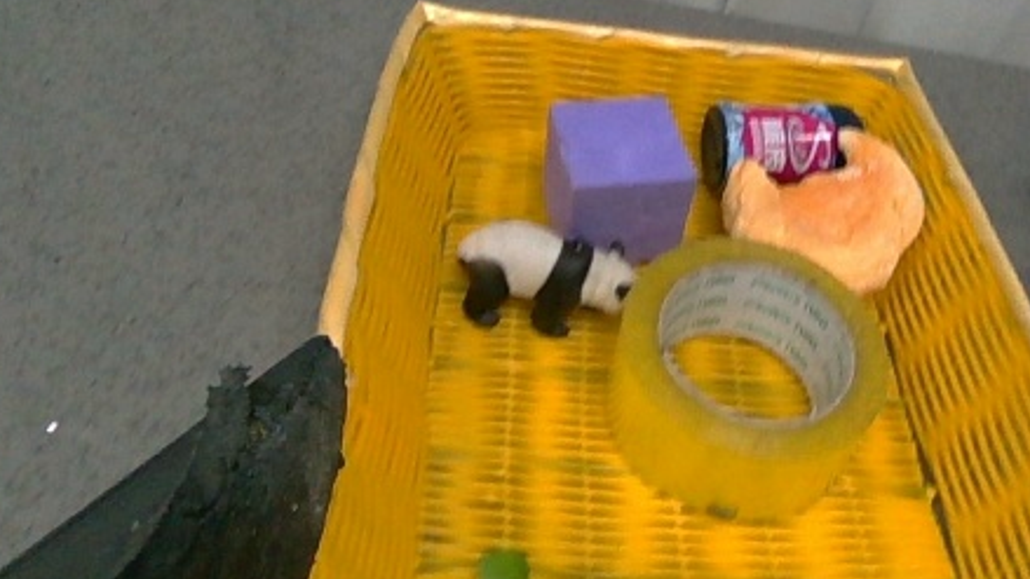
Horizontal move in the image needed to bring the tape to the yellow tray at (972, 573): right.
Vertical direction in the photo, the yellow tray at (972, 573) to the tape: up.
